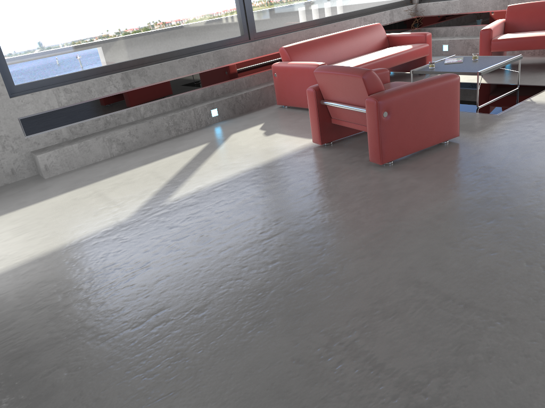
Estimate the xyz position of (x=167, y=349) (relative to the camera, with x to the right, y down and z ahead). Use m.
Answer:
(-0.56, 0.78, 2.51)

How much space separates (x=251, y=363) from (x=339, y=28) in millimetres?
7541

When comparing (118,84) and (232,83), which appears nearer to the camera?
(118,84)

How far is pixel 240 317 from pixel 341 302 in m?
0.58

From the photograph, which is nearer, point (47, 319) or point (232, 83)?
point (47, 319)

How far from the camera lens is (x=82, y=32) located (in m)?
6.04

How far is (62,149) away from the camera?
577 cm

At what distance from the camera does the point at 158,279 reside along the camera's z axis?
3.18m

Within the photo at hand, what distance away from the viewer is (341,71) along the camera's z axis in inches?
175

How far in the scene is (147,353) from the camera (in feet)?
8.23

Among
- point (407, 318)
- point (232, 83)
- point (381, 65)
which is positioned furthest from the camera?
point (232, 83)

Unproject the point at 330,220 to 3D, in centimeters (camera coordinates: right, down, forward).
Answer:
(44, 13, 358)

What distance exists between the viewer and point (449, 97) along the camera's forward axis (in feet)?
14.8

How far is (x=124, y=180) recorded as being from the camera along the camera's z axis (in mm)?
5204

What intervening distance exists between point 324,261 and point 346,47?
5.45 m

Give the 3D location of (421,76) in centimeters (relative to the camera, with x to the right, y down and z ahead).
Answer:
(248, -213, 785)

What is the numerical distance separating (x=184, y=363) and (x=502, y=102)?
5.12 m

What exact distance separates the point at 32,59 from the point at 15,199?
5.93ft

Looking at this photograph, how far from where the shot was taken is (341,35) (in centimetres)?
760

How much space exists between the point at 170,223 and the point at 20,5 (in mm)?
3625

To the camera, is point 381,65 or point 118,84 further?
point 381,65

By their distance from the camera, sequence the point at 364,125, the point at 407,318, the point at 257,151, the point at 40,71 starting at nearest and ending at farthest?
the point at 407,318, the point at 364,125, the point at 257,151, the point at 40,71

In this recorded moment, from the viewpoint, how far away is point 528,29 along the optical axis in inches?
290
